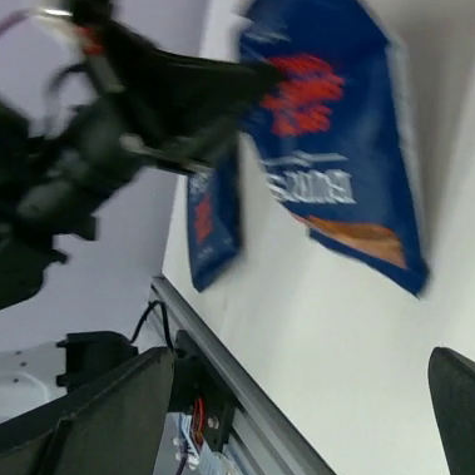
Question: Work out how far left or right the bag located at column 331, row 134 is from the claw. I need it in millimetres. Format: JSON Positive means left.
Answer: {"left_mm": -18}

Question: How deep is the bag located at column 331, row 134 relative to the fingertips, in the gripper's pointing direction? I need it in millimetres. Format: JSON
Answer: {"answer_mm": 167}

